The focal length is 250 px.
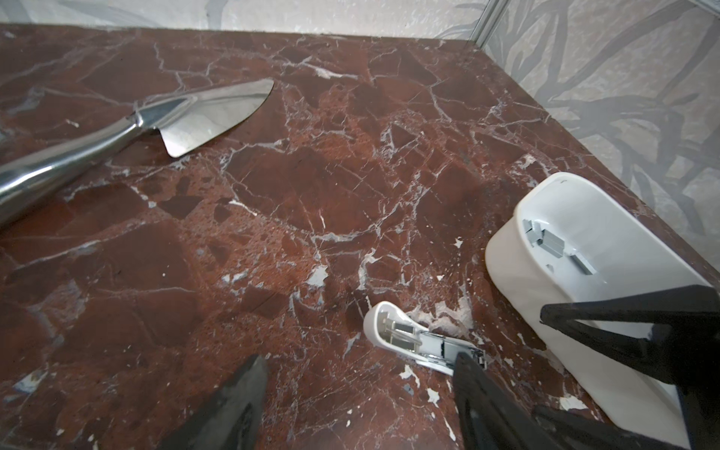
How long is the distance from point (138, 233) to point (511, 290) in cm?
31.8

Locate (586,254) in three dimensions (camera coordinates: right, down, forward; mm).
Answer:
(268, 34, 296)

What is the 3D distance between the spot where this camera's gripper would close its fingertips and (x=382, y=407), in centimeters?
11.4

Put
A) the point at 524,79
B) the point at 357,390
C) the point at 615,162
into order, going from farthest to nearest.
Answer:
1. the point at 524,79
2. the point at 615,162
3. the point at 357,390

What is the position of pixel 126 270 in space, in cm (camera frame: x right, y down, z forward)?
(-16.7, 3.2, 18.1)

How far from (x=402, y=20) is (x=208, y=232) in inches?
21.68

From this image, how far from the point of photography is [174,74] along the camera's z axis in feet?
0.956

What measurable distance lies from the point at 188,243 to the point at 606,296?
17.06 inches

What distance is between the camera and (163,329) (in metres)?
0.170

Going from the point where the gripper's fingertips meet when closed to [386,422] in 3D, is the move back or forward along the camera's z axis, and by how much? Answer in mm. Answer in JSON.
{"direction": "forward", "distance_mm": 82}

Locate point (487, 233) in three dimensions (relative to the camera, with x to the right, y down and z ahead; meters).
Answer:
(0.150, 0.010, 0.295)

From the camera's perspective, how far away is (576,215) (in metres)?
0.287

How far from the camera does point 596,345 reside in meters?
0.170

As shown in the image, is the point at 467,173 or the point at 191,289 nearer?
the point at 191,289

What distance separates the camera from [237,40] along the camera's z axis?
1.169 ft

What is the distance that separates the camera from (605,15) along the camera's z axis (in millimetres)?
465

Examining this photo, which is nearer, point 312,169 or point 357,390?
point 357,390

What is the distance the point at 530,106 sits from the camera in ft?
1.644

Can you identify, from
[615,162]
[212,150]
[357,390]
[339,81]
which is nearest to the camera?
[357,390]

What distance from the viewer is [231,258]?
0.674 feet

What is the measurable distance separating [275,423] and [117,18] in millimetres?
479

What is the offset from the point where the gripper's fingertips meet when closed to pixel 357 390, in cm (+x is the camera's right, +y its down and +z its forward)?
(0.0, 6.1, 8.7)

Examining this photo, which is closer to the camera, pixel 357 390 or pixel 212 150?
pixel 357 390

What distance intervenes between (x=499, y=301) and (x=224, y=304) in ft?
0.818

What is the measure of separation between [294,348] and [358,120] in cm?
26.9

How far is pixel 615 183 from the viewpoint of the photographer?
0.435 meters

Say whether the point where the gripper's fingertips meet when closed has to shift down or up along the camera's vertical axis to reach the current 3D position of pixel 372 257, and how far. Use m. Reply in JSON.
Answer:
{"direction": "up", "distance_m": 0.021}
